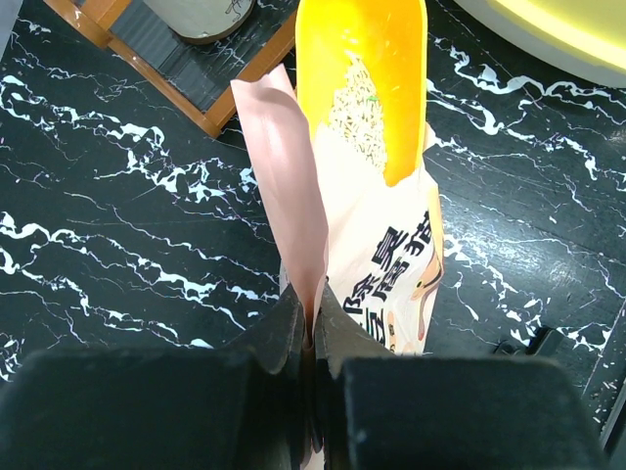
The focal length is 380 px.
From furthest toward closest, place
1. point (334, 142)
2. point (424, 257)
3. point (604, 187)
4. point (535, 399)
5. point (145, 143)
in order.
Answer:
point (145, 143) > point (604, 187) > point (424, 257) > point (334, 142) > point (535, 399)

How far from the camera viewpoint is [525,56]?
368 mm

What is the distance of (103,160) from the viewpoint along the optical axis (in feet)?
1.35

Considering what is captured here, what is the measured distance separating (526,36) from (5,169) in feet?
1.80

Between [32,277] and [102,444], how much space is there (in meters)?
0.49

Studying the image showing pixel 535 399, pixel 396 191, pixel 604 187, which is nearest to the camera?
pixel 535 399

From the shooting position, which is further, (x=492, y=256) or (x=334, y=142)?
(x=492, y=256)

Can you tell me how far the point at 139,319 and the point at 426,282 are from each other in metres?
0.31

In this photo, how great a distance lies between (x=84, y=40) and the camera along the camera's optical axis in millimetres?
416

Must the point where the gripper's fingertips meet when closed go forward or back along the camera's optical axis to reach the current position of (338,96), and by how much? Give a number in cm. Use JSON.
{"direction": "forward", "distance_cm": 3.0}

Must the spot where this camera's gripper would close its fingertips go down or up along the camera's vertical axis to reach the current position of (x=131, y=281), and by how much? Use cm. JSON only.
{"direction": "down", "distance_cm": 2.7}

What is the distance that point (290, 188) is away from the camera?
10.8cm

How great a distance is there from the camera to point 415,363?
0.03 meters

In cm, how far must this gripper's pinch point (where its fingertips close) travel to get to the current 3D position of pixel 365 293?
5.0

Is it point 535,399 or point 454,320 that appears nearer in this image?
point 535,399

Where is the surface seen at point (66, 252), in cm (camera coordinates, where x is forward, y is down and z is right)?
(41.7, 1.5, -27.4)

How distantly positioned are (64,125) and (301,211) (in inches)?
16.87

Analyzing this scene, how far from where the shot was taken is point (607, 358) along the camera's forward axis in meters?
0.36

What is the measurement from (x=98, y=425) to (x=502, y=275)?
39.6cm

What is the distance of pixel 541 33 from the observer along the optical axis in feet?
0.96

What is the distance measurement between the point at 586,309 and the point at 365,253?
31.0cm

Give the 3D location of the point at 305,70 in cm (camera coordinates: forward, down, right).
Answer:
(17.2, -7.6, -0.4)

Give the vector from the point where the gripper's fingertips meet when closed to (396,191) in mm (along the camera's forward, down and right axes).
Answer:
(28, -41, 40)

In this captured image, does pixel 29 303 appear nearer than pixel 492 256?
No

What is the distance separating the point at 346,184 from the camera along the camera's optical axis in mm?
153

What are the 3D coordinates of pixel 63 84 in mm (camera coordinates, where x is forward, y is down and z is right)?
(418, -171, -279)

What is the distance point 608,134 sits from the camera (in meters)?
0.36
